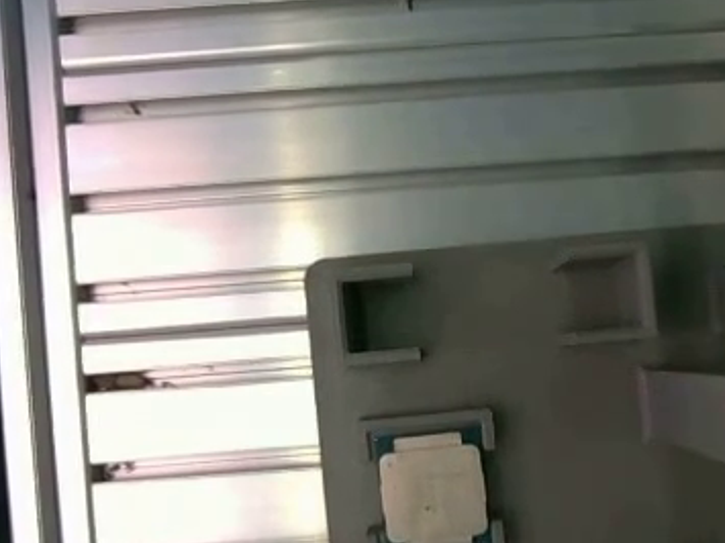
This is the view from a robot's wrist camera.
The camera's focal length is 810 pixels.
Looking at this photo, what's the depth of the cpu at [436, 495]? [cm]
Answer:
32.9 cm
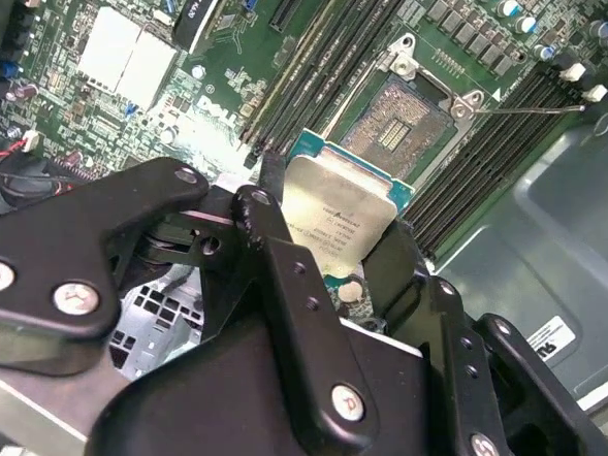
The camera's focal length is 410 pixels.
Looking at this photo, what's the depth of pixel [555, 76]? [cm]
Answer:
23.9 cm
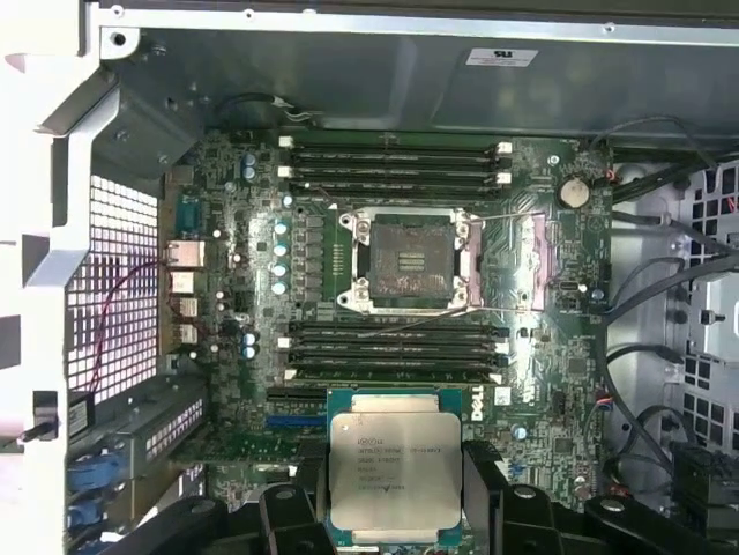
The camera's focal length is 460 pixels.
Looking at this photo, what's the depth of the case wall at [345, 80]? [cm]
Answer:
24.7 cm
